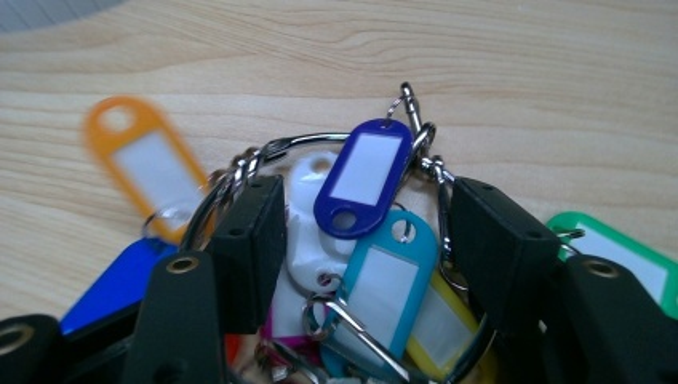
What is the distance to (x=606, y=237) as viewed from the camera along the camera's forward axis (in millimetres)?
107

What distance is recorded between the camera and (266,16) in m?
0.16

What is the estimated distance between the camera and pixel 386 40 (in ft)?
0.50

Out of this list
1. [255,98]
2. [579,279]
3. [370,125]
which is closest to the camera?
[579,279]

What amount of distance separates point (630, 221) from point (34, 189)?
0.668ft

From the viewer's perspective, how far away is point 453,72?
144mm

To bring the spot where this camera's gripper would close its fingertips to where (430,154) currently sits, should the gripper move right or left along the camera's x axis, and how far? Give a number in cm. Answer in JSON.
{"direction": "right", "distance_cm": 2.5}

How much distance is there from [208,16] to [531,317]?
17.0cm

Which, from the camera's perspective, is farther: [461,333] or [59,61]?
[59,61]

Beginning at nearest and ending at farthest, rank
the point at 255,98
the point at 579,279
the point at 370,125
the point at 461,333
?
1. the point at 579,279
2. the point at 461,333
3. the point at 370,125
4. the point at 255,98

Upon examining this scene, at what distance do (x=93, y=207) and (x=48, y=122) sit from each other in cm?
4.6

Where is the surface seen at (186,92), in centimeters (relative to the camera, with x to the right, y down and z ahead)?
(-6.1, -4.0, 13.9)

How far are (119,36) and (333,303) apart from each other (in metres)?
0.15

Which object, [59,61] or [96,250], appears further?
[59,61]

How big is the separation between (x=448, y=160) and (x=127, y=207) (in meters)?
0.11

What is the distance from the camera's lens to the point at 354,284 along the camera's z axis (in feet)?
0.32

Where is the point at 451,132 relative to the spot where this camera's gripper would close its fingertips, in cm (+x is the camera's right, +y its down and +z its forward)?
(3.4, -2.9, 1.8)

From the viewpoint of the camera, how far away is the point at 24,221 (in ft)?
0.38

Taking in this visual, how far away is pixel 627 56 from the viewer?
0.15m

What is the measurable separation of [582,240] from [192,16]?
0.18 meters

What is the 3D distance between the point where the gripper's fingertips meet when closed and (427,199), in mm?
23

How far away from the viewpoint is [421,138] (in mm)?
122

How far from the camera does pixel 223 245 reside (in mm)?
67

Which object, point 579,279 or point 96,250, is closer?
point 579,279

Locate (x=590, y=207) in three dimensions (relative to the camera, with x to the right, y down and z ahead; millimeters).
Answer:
(86, 5, 117)

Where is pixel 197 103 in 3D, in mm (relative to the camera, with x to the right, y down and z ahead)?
(-55, -35, 136)

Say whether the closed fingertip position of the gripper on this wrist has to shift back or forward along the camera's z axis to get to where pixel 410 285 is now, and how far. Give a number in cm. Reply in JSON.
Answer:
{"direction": "back", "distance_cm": 1.7}
